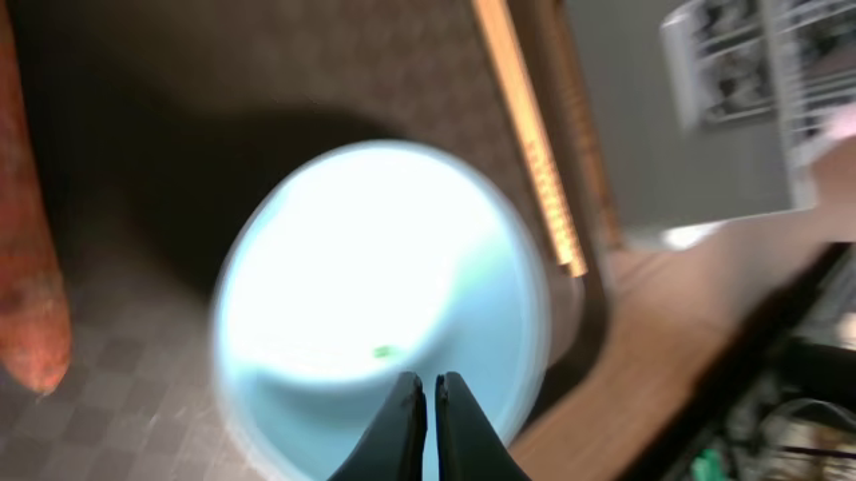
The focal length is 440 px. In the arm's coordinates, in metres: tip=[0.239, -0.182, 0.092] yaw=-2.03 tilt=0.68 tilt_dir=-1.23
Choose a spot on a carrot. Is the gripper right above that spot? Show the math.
Carrot: pixel (34, 306)
Where the gripper would land: (316, 325)
Error right in the image ≈ -0.087 m
Error up in the image ≈ 0.013 m
Image right, in the arm's axes = (cos(yaw), sin(yaw)) = (cos(-2.03), sin(-2.03)) = (-0.443, -0.896)
Image up, in the arm's axes = (-sin(yaw), cos(yaw)) = (0.896, -0.443)
Move = error right * image right + error up * image up = -0.087 * (-0.443, -0.896) + 0.013 * (0.896, -0.443) = (0.050, 0.072) m
New position = tip + move = (0.239, -0.182) + (0.050, 0.072) = (0.289, -0.110) m
Length of the move = sqrt(0.050^2 + 0.072^2) = 0.088 m
Lined up (within 0.02 m)? 0.088 >= 0.02, so no
